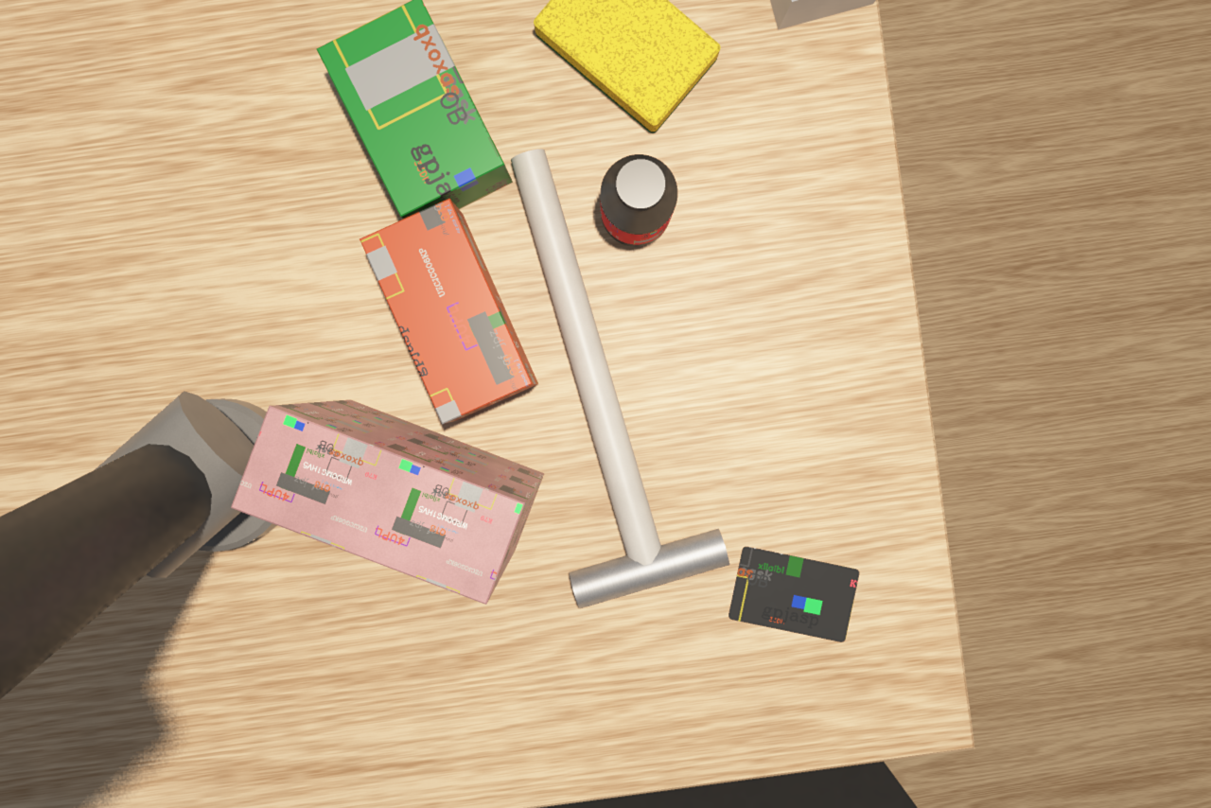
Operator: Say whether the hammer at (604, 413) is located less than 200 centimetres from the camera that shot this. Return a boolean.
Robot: true
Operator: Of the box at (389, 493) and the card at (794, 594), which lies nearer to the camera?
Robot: The box is closer to the camera.
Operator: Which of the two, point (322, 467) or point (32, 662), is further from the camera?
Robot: Probably point (322, 467).
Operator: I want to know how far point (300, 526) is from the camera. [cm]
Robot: That's 64.1 centimetres.
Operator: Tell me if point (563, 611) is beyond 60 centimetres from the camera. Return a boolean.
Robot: true
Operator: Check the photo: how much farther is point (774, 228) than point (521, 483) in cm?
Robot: Close to 11.2 centimetres.
